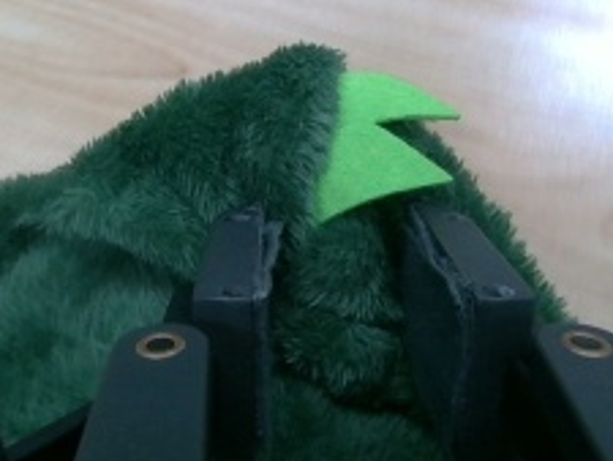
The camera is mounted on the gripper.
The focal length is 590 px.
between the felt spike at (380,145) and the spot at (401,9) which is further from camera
the spot at (401,9)

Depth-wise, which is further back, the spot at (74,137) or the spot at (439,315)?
The spot at (74,137), by depth.

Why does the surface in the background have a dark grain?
The surface in the background is actually pale, with a light wood-like grain.

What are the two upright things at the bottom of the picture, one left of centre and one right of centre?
They are the two jaws of a gripper.

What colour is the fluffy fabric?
The fluffy fabric is dark green.

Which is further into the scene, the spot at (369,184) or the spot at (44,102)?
The spot at (44,102) is farther.

